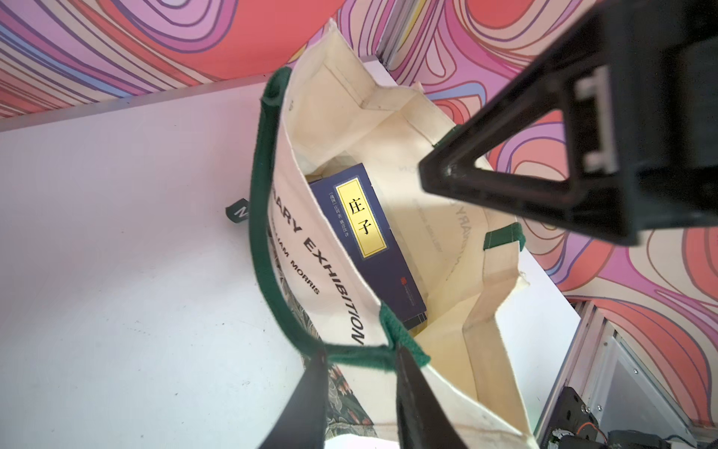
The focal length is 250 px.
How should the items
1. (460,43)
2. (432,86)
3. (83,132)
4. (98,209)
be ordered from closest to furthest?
(98,209) < (83,132) < (460,43) < (432,86)

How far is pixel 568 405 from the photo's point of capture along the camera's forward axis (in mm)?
404

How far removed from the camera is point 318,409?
72 mm

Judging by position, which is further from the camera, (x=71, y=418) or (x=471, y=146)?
(x=71, y=418)

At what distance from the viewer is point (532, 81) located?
93mm

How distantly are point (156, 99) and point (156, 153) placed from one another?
10.7cm

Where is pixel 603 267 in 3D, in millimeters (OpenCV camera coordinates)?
(483, 88, 496)

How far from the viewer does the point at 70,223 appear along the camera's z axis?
0.279 m

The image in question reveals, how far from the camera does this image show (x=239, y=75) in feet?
1.524

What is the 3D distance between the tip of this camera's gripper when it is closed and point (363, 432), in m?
0.194

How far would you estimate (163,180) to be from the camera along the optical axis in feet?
1.086

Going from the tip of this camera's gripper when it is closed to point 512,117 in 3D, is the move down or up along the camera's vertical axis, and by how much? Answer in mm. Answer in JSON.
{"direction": "up", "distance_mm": 90}

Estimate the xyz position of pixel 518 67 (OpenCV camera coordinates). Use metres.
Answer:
(0.296, -0.268, 0.468)

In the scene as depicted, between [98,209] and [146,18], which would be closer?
[98,209]

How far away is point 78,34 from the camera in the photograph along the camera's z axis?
0.986 ft

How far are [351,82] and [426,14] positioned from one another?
0.466 m

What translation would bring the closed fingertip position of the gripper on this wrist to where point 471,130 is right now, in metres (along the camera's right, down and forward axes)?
(0.051, -0.089, 0.020)

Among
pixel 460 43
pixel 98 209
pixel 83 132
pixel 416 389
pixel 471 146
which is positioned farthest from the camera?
pixel 460 43

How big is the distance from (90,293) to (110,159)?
0.520 feet

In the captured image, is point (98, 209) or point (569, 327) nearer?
point (98, 209)

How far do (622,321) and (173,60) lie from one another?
93.4cm

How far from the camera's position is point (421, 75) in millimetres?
621

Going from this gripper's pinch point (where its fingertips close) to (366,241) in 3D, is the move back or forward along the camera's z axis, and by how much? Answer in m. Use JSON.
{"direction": "forward", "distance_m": 0.240}

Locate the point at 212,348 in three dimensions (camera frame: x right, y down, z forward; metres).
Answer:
(-0.164, 0.134, 0.280)

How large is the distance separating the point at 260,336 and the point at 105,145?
305 millimetres

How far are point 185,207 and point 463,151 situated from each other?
0.346 m

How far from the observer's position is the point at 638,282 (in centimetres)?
46.5
